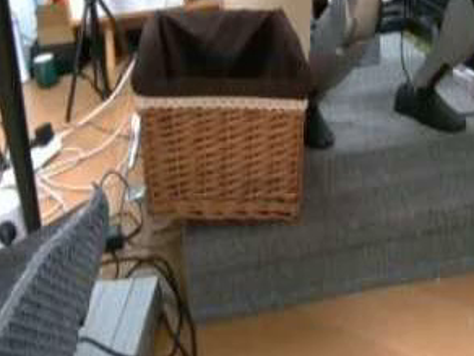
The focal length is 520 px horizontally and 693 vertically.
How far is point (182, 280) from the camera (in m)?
1.106
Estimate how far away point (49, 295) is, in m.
0.091
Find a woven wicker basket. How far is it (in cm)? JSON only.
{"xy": [221, 155], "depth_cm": 95.9}
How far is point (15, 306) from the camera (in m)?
0.080
